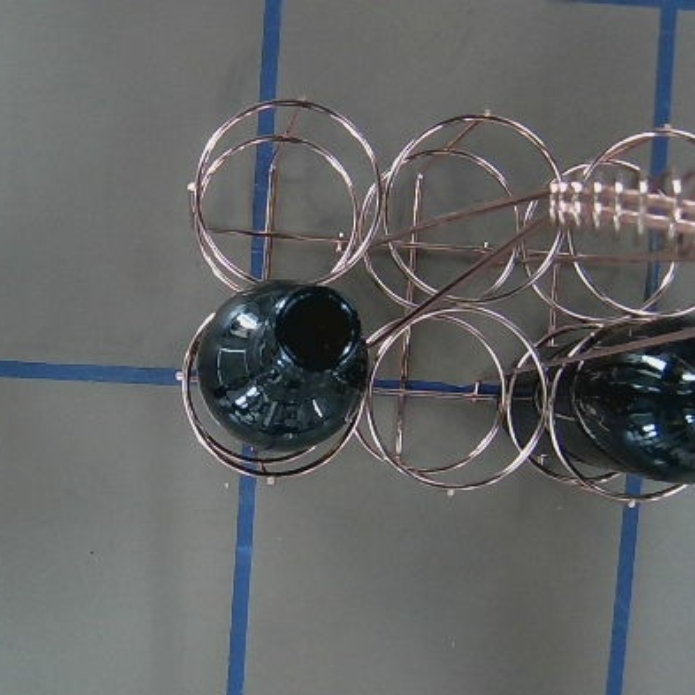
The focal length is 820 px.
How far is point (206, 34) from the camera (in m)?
0.478
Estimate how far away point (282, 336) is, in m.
0.240
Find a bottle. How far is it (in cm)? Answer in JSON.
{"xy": [283, 352], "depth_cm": 24.0}
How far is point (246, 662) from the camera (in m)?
0.506
